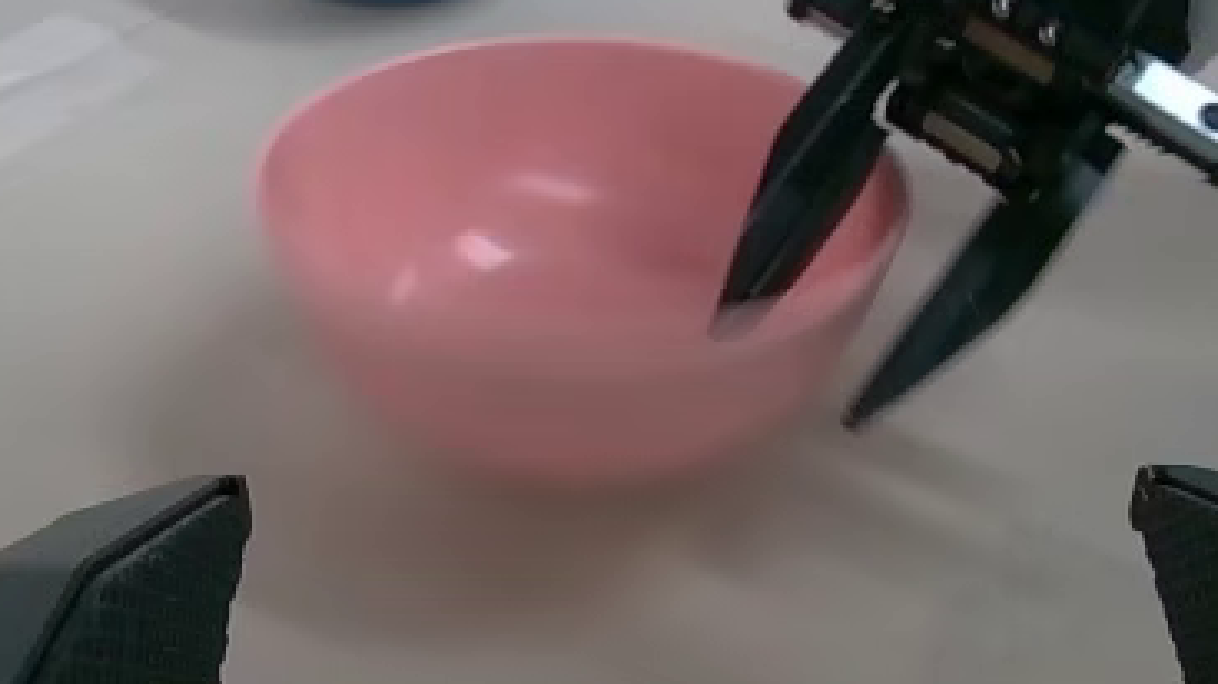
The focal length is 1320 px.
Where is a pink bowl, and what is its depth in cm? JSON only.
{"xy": [502, 220], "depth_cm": 32.2}
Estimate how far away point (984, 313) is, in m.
0.271
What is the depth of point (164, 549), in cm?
8.5
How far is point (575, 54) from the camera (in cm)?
31.6
